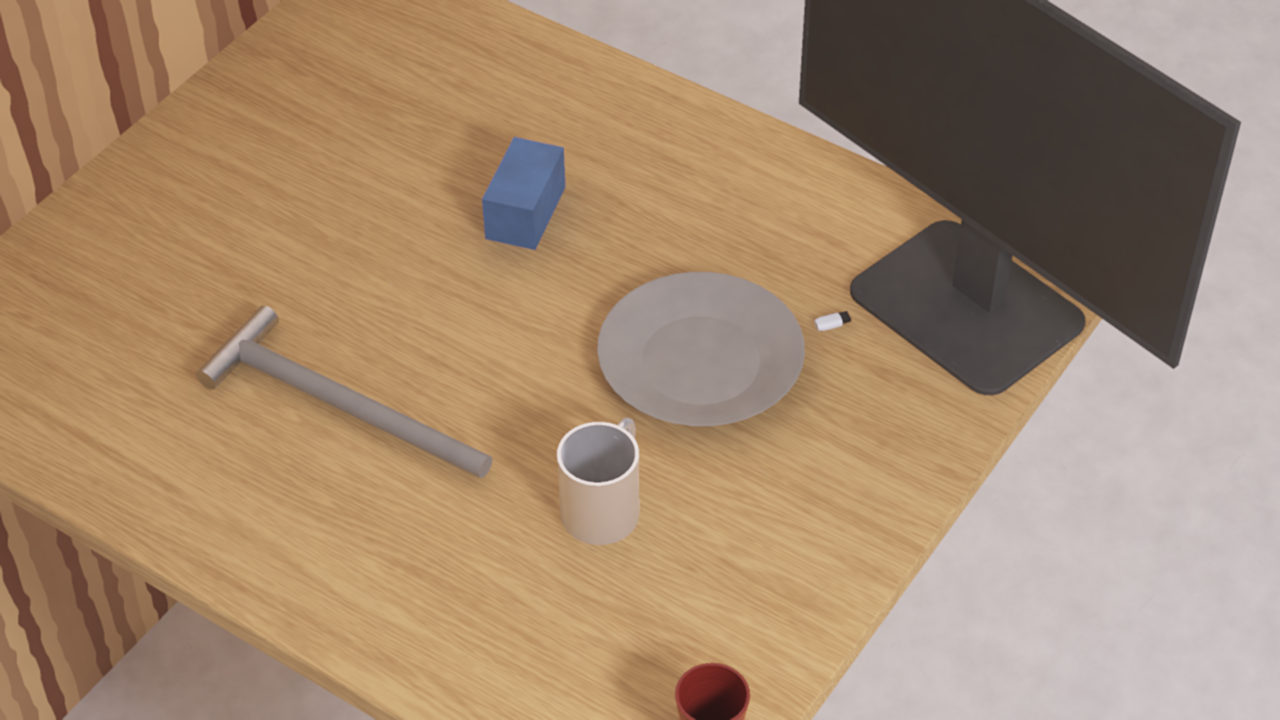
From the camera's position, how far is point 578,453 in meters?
2.280

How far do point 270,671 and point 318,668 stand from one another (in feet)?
3.337

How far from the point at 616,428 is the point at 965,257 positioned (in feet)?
1.503

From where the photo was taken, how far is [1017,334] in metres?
2.448

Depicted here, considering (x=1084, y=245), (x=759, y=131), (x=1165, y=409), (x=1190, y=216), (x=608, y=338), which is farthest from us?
(x=1165, y=409)

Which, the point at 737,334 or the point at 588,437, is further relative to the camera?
the point at 737,334

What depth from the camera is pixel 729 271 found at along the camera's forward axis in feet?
8.290

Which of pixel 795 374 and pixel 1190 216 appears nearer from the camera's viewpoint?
pixel 1190 216

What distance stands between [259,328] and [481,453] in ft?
0.994

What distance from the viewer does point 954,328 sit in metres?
2.454

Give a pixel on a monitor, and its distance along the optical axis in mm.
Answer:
(1021, 176), 2286 mm

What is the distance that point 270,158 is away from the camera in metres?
2.653

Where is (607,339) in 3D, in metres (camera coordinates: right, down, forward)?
(-0.035, -0.022, 2.432)

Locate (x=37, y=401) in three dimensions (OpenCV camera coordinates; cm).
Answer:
(-63.7, 4.4, 240.7)

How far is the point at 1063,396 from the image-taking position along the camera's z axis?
3.492 meters

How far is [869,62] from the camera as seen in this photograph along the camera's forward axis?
2.383m

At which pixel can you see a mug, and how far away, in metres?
(599, 463), 2.302 metres

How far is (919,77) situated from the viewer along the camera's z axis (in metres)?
2.330

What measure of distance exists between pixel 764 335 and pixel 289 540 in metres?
0.554
